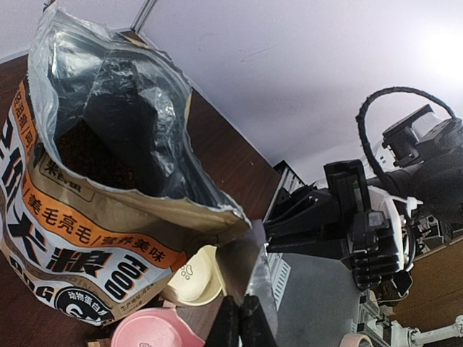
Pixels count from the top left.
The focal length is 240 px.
Q: Horizontal and vertical move so the jaws point at the bag at [87, 217]?
A) 8.6 centimeters left; 2.0 centimeters up
B) 8.6 centimeters right; 2.0 centimeters up
A: A
Q: How much farther forward along the gripper's axis is the bag at [87, 217] than the fingertips?
A) 0.8 centimeters
B) 3.5 centimeters
C) 1.7 centimeters
A: B
